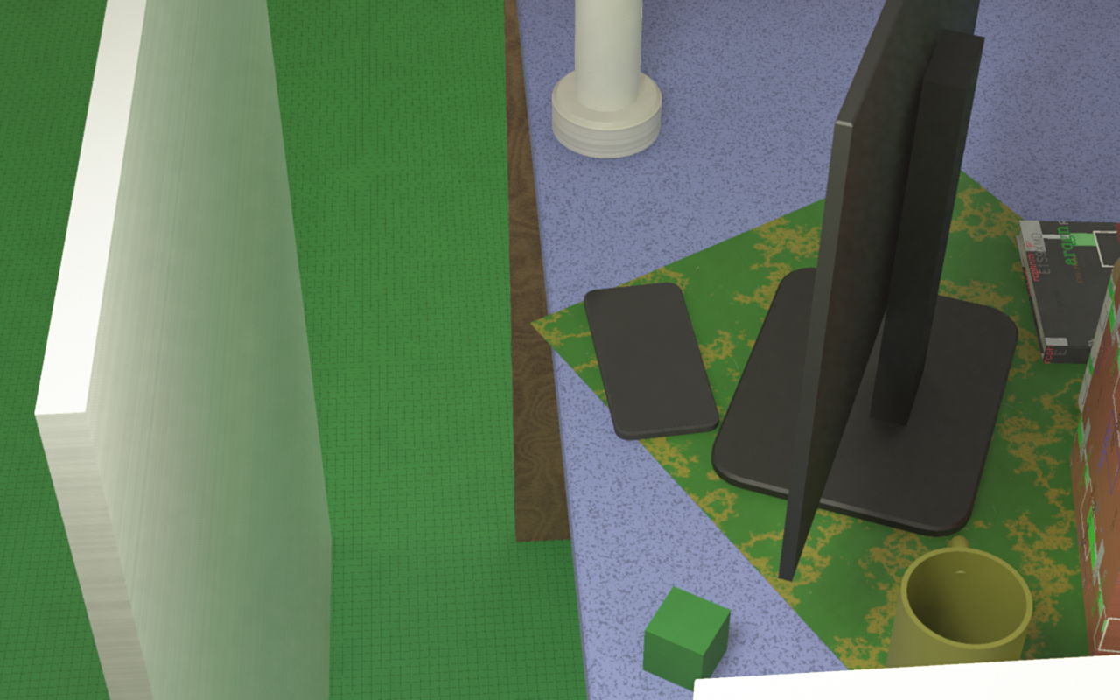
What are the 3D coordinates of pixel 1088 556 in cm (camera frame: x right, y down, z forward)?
(32.1, 12.5, 116.6)

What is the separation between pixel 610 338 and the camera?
1.324m

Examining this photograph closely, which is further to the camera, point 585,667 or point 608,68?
point 608,68

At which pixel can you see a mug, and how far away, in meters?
[959,610], 1.089 meters

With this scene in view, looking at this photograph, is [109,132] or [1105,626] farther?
[1105,626]

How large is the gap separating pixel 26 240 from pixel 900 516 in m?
1.675

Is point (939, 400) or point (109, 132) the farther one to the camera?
point (939, 400)

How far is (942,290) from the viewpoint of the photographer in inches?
54.05

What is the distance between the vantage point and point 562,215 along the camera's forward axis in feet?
4.704

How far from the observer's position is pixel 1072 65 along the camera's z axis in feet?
5.170

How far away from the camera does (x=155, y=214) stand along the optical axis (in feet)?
3.262

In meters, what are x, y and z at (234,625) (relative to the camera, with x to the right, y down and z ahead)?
(-0.211, 0.179, 1.248)

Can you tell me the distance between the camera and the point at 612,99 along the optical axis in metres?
1.462

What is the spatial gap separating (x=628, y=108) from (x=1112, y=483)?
0.521 metres

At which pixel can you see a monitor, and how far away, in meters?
(861, 275), 1.024 meters

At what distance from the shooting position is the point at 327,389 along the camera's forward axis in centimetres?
236.9

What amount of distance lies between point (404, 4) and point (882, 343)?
74.75 inches

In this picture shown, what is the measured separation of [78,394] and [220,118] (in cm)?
54.9

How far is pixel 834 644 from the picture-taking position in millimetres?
1143
